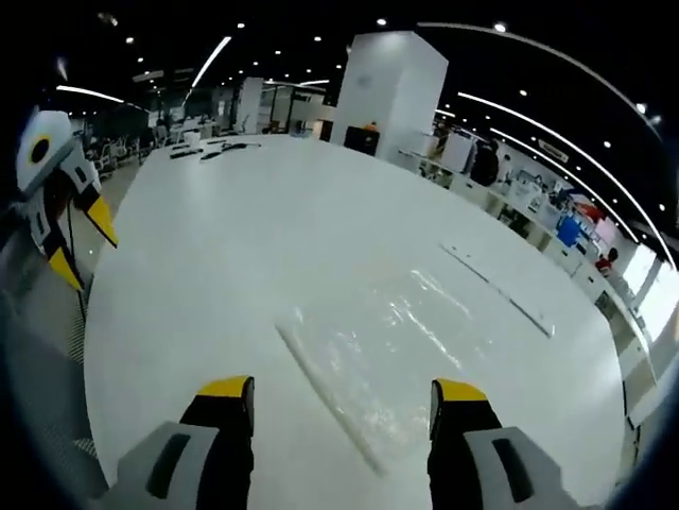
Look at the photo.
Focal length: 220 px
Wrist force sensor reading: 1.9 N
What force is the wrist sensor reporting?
The wrist sensor is reporting 1.9 N.
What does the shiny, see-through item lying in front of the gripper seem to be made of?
It seems to be made of clear plastic.
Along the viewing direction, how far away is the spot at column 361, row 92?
2.129 m
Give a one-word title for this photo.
Workspace
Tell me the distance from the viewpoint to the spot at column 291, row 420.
0.145 m
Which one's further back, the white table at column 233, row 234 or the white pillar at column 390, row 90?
the white pillar
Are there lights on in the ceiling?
Yes, several ceiling lights are on.
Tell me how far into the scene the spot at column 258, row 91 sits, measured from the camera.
4.280 m
